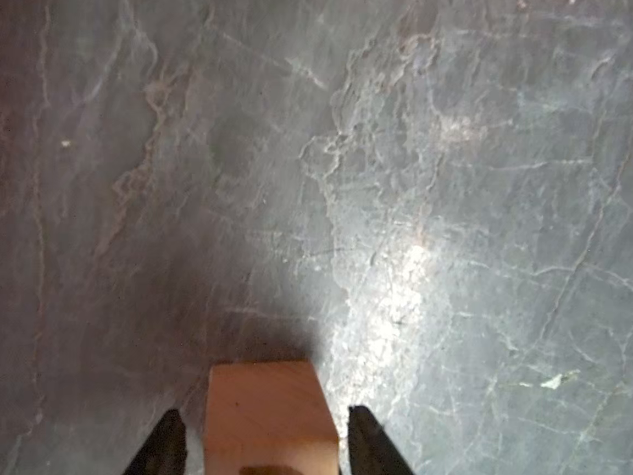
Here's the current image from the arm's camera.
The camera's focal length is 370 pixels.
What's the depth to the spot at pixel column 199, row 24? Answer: Relative to the camera, the spot at pixel column 199, row 24 sits at a depth of 3.4 inches.
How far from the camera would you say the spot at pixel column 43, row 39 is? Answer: The camera sees the spot at pixel column 43, row 39 at a depth of 3.1 inches.
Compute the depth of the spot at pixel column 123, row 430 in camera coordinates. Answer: The z-distance from the camera to the spot at pixel column 123, row 430 is 4.1 inches.
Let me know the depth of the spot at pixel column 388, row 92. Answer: The z-distance from the camera to the spot at pixel column 388, row 92 is 4.0 inches.
